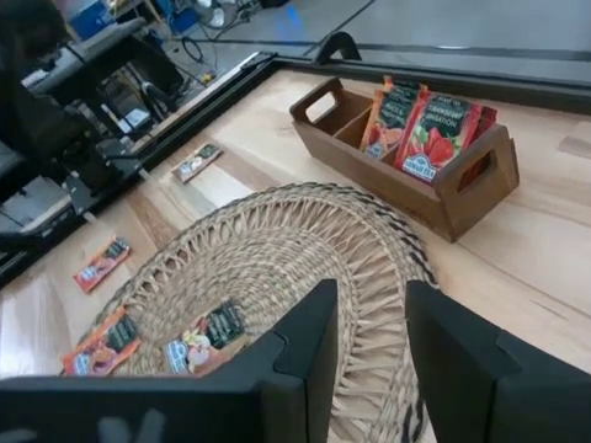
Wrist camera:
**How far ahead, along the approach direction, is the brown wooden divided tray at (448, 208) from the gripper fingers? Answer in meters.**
0.182 meters

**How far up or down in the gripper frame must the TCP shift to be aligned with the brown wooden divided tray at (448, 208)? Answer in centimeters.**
down 3.8 centimeters

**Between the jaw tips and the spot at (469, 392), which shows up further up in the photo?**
the jaw tips

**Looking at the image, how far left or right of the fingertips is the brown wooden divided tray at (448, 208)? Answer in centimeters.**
right 7.3 centimeters

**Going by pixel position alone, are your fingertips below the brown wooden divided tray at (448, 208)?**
yes

